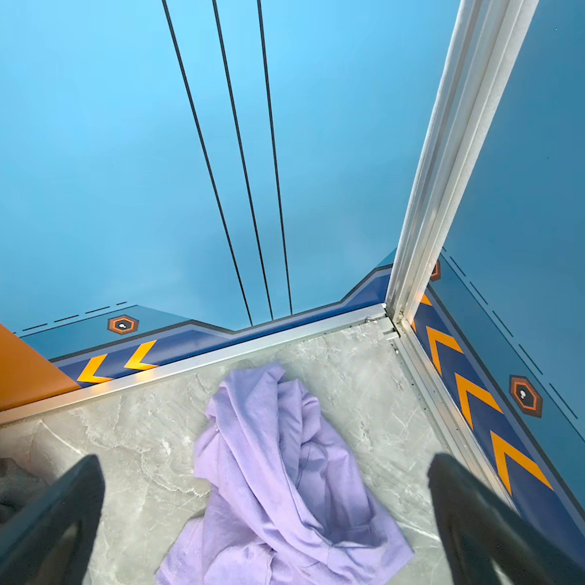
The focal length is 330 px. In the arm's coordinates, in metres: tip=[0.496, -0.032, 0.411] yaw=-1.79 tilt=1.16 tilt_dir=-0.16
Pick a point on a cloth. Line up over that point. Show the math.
Cloth: pixel (294, 525)
Spot straight below the gripper: (304, 546)
Offset right in the picture ≈ -0.009 m
Offset up in the picture ≈ 0.016 m
Picture right, in the arm's axes = (cos(yaw), sin(yaw)) = (cos(-1.79), sin(-1.79)) = (-0.217, -0.976)
Picture up, in the arm's axes = (-sin(yaw), cos(yaw)) = (0.976, -0.217)
Move = offset right * picture right + offset up * picture up = -0.009 * (-0.217, -0.976) + 0.016 * (0.976, -0.217) = (0.018, 0.005) m
Target = tip + move = (0.496, -0.032) + (0.018, 0.005) = (0.514, -0.027) m
Length of the move = sqrt(0.018^2 + 0.005^2) = 0.019 m
Lined up before moving (within 0.02 m)? 0.019 < 0.02, so yes
